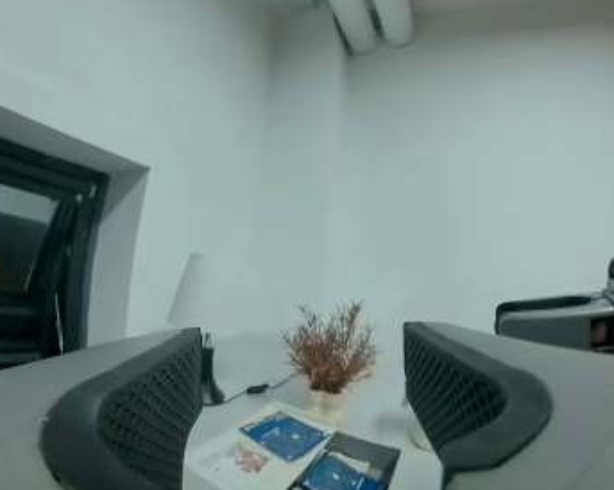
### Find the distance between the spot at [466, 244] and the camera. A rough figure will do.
Approximately 107 centimeters.

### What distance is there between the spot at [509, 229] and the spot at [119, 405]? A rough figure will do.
Approximately 129 centimeters.

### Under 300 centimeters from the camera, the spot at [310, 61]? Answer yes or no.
Yes.

